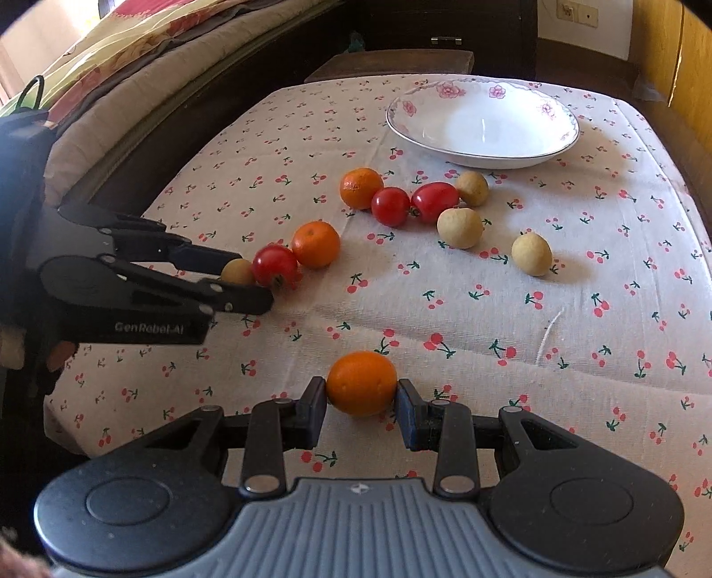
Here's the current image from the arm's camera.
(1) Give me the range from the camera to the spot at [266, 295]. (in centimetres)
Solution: 21.1
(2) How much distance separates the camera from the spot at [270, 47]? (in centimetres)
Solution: 50.3
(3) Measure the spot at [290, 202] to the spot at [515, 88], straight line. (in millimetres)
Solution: 280
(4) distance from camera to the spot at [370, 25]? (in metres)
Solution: 0.758
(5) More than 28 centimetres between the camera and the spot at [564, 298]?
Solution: no
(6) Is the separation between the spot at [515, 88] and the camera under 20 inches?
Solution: yes
